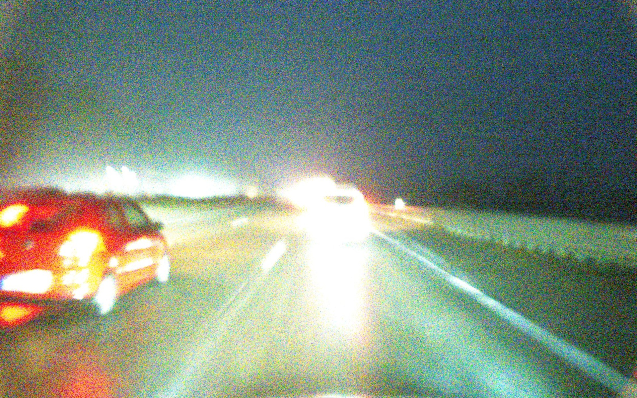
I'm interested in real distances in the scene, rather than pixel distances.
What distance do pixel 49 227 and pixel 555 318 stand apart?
6.19m

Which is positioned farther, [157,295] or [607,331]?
[157,295]

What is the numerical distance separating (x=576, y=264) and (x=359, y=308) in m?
6.99

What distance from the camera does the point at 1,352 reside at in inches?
204

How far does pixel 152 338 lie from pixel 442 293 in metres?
4.82

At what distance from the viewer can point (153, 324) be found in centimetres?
649

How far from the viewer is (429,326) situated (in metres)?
6.60

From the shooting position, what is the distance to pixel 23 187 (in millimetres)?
5047

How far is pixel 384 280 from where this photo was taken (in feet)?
33.5

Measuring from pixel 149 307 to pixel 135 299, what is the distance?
35 cm

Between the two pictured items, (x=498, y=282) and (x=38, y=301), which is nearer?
(x=38, y=301)

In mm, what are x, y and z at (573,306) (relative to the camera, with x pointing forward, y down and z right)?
(7833, 1551, 3653)

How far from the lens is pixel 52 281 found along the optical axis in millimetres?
5260

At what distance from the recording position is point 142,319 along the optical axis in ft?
22.1

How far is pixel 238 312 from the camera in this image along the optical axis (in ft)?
23.7

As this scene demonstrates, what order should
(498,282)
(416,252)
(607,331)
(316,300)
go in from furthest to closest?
(416,252) > (498,282) > (316,300) > (607,331)

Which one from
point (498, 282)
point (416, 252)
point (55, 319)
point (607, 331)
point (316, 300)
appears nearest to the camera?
point (55, 319)

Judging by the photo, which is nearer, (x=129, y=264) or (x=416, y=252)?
(x=129, y=264)

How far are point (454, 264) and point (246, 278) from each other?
17.4 ft

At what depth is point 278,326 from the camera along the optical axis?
6553 millimetres

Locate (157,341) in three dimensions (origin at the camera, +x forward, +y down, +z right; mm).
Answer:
(5749, 1487, -1788)

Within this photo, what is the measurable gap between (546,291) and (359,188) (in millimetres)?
7436

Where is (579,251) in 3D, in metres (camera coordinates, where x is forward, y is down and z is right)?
(12.42, 1.24, 5.92)
